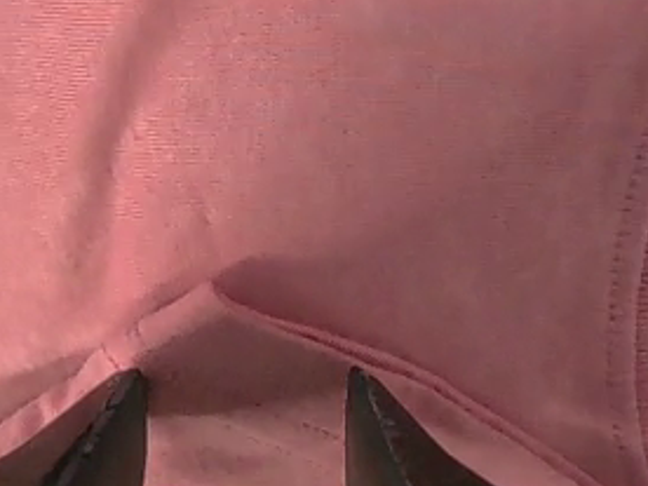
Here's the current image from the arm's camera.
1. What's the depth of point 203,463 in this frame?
From where the picture was taken, point 203,463 is about 16.4cm away.
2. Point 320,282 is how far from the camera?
The image puts point 320,282 at a depth of 15.3cm.
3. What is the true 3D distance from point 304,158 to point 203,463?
In the real scene, point 304,158 and point 203,463 are separated by 5.9cm, point to point.
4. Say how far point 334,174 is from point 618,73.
Point 334,174 and point 618,73 sit about 4.4cm from each other.
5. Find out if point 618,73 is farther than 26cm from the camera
no
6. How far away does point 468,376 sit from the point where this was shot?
Point 468,376 is at a depth of 15.4cm.
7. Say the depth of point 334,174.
The estimated depth of point 334,174 from the camera is 14.6cm.
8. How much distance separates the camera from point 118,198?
The camera sees point 118,198 at a depth of 15.2cm.
